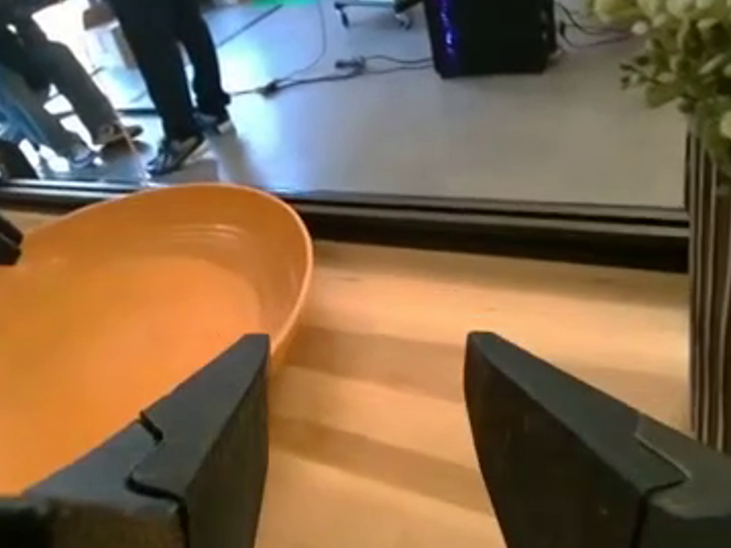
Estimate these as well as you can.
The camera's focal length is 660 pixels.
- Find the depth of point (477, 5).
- 273.4 cm
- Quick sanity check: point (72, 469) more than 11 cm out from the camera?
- No
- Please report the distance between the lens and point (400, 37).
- 357.6 cm
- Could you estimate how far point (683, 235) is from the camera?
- 30.6 cm
